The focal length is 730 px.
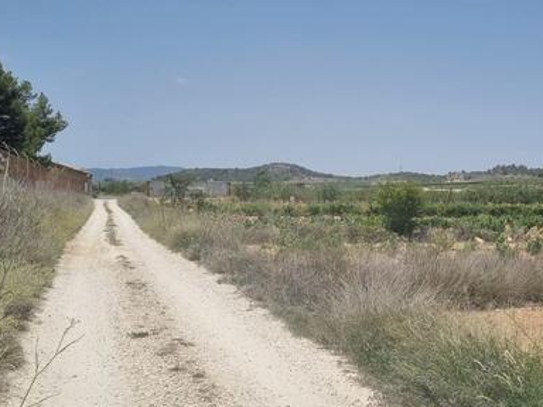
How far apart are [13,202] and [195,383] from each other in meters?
8.18

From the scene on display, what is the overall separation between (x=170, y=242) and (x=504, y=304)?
45.2 feet

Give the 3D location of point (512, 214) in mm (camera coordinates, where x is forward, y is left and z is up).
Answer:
(62134, -21258, -972)

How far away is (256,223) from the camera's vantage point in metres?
28.1

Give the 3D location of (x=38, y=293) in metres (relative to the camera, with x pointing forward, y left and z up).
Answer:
(12.89, 3.86, -1.50)

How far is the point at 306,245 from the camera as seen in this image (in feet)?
53.4

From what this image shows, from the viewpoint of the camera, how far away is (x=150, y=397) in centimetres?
720

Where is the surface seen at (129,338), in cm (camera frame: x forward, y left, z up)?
(999, 185, -178)

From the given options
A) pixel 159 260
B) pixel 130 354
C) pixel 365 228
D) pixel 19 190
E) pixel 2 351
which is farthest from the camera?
pixel 365 228

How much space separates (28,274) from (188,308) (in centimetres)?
274

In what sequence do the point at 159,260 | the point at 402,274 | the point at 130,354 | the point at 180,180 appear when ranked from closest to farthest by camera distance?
the point at 130,354 < the point at 402,274 < the point at 159,260 < the point at 180,180

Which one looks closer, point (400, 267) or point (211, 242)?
point (400, 267)

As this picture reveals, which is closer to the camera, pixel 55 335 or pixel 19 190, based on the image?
pixel 55 335

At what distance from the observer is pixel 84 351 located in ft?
30.1

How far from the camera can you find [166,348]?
935cm

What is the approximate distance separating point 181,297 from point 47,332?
3.57m

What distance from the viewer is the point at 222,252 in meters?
18.7

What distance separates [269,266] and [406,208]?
20.1m

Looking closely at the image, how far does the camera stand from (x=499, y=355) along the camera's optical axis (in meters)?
6.25

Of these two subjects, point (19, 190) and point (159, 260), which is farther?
point (159, 260)

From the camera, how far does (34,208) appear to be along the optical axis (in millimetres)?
18374

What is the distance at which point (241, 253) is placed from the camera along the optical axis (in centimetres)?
1774

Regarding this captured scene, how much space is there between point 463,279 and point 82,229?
77.1ft
